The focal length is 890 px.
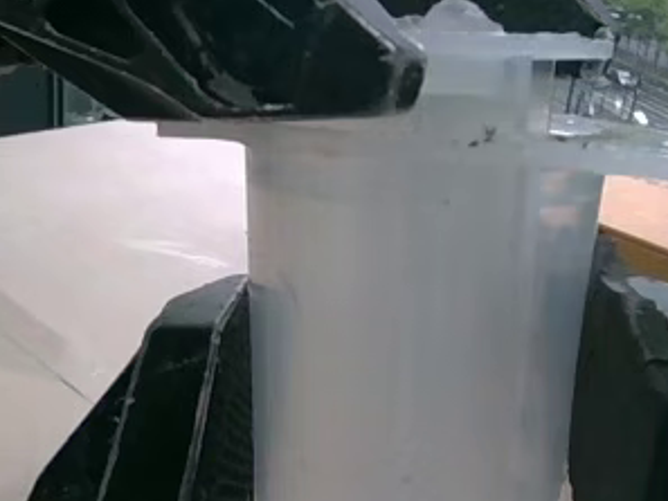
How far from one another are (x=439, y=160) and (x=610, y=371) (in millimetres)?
24

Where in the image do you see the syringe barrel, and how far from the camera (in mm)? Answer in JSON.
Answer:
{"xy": [414, 452], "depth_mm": 84}

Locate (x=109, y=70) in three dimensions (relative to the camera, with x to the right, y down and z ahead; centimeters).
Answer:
(-1.9, -1.6, 7.6)

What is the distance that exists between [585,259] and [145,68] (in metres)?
0.044

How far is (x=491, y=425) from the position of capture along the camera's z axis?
0.273 feet

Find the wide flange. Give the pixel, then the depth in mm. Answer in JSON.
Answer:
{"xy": [594, 133], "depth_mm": 76}

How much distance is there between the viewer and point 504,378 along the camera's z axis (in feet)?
0.269

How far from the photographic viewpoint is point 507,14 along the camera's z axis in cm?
9.5

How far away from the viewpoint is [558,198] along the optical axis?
7.8cm

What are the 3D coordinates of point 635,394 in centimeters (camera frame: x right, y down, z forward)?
(2.4, 1.2, 7.2)

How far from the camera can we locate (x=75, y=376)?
383 mm

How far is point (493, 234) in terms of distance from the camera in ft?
0.252

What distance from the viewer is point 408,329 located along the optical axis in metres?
0.080

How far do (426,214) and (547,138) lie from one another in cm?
1.2

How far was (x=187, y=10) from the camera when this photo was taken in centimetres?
7.1

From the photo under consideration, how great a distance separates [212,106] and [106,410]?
0.087ft
